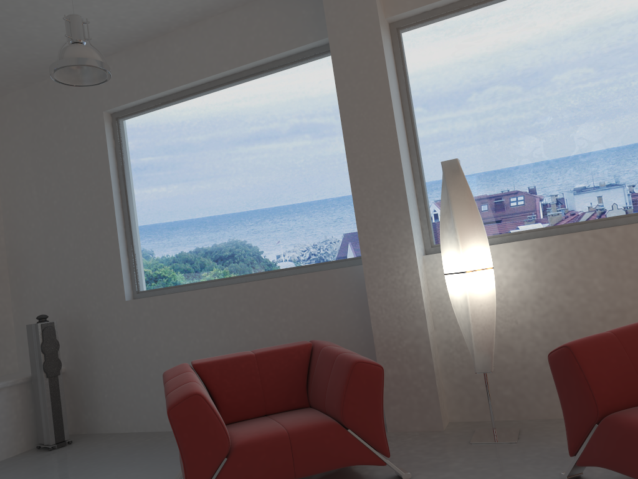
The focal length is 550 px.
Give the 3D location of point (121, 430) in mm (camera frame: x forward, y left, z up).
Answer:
(5118, 1832, -1763)

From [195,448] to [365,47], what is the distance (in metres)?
2.90

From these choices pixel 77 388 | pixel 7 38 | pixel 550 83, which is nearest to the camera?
pixel 550 83

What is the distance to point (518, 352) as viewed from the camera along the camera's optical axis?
3766 mm

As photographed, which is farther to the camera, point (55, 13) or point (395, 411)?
point (55, 13)

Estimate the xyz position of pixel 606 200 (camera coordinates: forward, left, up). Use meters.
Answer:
(3.68, -1.91, 0.26)

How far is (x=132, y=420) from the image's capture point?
5067mm

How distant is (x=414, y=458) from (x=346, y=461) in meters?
0.62

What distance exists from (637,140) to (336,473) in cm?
285

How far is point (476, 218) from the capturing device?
3.51 m

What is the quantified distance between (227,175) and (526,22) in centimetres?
264

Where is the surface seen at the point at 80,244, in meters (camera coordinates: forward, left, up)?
(5.33, 2.31, -0.05)

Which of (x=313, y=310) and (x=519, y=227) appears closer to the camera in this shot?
(x=519, y=227)

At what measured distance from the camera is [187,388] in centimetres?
282

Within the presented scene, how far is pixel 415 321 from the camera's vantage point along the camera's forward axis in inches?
151

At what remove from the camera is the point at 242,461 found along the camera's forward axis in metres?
2.73

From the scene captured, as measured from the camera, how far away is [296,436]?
2821 mm

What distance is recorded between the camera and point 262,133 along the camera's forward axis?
15.4 ft

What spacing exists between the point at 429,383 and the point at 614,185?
1.81m

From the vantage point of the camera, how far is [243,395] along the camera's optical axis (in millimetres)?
3384

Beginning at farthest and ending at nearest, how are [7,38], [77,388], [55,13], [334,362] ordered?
[77,388]
[7,38]
[55,13]
[334,362]

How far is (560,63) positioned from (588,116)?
417 millimetres

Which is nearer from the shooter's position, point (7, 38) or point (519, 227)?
point (519, 227)
